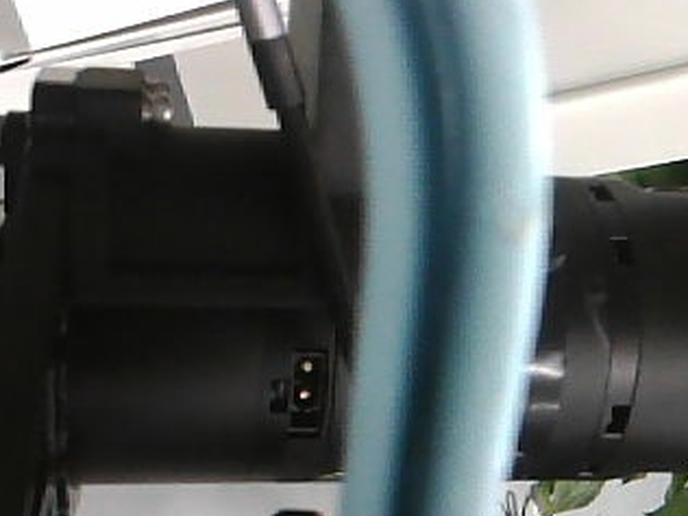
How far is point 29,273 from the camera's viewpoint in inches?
6.47

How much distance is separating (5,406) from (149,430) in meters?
0.03

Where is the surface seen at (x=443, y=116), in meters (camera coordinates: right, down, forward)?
(0.007, -0.009, 0.072)

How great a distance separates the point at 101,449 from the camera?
181 mm

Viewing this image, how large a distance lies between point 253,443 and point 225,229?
0.04 m

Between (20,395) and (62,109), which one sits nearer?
(20,395)

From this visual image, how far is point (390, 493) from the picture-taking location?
0.08 metres

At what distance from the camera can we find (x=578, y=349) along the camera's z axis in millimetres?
195

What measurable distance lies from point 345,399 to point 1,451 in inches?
2.40

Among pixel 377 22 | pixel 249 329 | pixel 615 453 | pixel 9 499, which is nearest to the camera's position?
pixel 377 22

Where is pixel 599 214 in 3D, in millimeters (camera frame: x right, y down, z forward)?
(50, -8, 208)

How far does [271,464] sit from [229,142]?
0.06 metres

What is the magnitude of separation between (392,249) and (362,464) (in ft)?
0.05

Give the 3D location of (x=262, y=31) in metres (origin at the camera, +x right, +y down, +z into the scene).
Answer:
(-0.013, -0.036, 0.171)

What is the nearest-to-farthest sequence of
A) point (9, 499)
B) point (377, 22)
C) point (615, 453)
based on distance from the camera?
point (377, 22) → point (9, 499) → point (615, 453)

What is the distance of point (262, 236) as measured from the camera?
0.602 feet

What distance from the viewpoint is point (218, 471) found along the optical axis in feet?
0.62

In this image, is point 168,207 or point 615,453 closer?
point 168,207

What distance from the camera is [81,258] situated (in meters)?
0.17

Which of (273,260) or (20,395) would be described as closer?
(20,395)

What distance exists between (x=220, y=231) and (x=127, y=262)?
0.65 inches

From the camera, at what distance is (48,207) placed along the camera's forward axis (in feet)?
0.57

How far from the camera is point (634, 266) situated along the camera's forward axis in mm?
202
